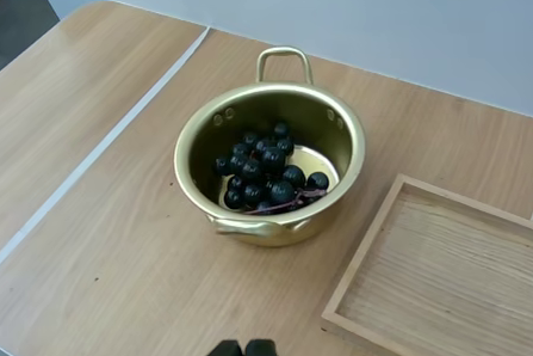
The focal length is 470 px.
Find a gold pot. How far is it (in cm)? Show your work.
Pixel: (327, 132)
Endpoints: (220, 95), (327, 221)
Size in pixels = sqrt((327 - 220)^2 + (221 - 95)^2) = 165 px
True size: about 15.8 cm
Distance from the camera = focal length * true size / size in pixels = 470 * 15.8 / 165 = 45.0 cm
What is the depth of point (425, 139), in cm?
48.4
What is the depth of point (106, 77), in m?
0.578
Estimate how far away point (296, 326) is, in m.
0.387
